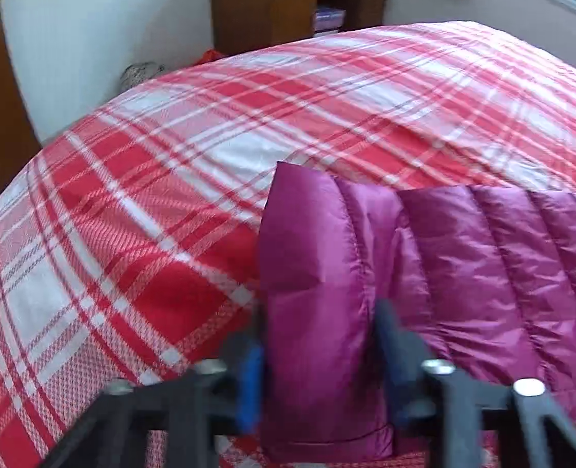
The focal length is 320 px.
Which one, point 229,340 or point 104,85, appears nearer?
point 229,340

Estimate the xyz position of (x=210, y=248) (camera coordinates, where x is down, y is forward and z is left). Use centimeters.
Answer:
(0.6, 13.6, 3.4)

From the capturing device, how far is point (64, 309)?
0.375 feet

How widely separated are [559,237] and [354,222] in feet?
0.463

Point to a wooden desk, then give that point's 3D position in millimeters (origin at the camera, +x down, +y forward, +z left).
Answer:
[297, 0], at (-1178, 1278, -15)

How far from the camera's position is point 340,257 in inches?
4.00

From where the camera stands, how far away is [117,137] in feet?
0.676

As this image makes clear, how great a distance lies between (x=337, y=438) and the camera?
7.8cm

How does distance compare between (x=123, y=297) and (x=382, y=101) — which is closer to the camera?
(x=123, y=297)

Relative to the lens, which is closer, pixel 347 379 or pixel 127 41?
pixel 347 379

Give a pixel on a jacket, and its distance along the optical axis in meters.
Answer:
(318, 262), 0.097 meters

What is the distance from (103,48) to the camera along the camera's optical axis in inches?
46.93

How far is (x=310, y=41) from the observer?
40.5 centimetres

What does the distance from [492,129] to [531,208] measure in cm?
12.5

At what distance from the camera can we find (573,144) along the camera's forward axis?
243 mm

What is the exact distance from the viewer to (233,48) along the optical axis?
155.1 centimetres

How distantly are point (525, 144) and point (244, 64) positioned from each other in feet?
0.992

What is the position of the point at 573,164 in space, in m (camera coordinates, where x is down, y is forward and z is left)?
(-0.070, 0.215, -0.287)

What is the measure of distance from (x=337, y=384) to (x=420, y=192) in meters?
0.111
